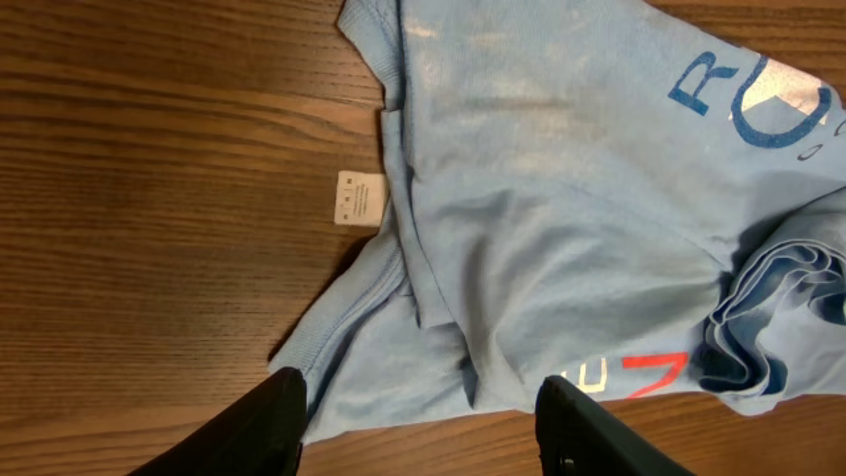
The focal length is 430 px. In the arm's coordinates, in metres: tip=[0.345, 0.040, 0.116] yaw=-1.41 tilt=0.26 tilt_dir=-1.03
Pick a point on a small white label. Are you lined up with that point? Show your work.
Small white label: at (362, 187)
Going straight down, the gripper lands at: (361, 220)
Error right in the picture: about 0.001 m
Error up in the picture: about 0.017 m
Picture right, in the arm's axes = (cos(yaw), sin(yaw)) = (cos(-1.41), sin(-1.41)) = (0.160, -0.987)
Picture up, in the arm's axes = (-sin(yaw), cos(yaw)) = (0.987, 0.160)
Move = error right * picture right + error up * picture up = 0.001 * (0.160, -0.987) + 0.017 * (0.987, 0.160) = (0.017, 0.002) m
New position = tip + move = (0.345, 0.040) + (0.017, 0.002) = (0.362, 0.042) m
Length of the move = sqrt(0.017^2 + 0.002^2) = 0.017 m
Lined up (within 0.02 m)? 0.017 < 0.02, so yes
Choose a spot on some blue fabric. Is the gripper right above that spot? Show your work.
Blue fabric: at (612, 150)
Going straight down, the gripper lands at: (361, 220)
Error right in the picture: about 0.134 m
Error up in the picture: about 0.030 m
Picture right, in the arm's axes = (cos(yaw), sin(yaw)) = (cos(-1.41), sin(-1.41)) = (0.160, -0.987)
Picture up, in the arm's axes = (-sin(yaw), cos(yaw)) = (0.987, 0.160)
Move = error right * picture right + error up * picture up = 0.134 * (0.160, -0.987) + 0.030 * (0.987, 0.160) = (0.051, -0.127) m
New position = tip + move = (0.345, 0.040) + (0.051, -0.127) = (0.396, -0.087) m
Length of the move = sqrt(0.051^2 + (-0.127)^2) = 0.137 m
Lined up (within 0.02 m)? 0.137 >= 0.02, so no
